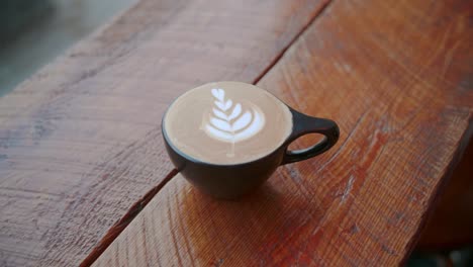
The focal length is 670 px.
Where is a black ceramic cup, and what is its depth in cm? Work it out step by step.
Location: (255, 167)
Edges: (182, 173), (338, 135)
Size in pixels = sqrt((338 - 182)^2 + (173 - 135)^2) = 161 px
Physical size ≈ 11.2 cm
Distance from the camera = focal length * physical size / size in pixels = 670 * 11.2 / 161 = 46.6 cm
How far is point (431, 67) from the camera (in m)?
0.621
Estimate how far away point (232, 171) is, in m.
0.450
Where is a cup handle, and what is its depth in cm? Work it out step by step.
Location: (306, 128)
Edges: (281, 163), (333, 120)
Size in pixels = sqrt((333 - 281)^2 + (163 - 120)^2) = 67 px
Physical size ≈ 4.8 cm
Distance from the camera = focal length * physical size / size in pixels = 670 * 4.8 / 67 = 48.0 cm
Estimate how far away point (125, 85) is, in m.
0.603
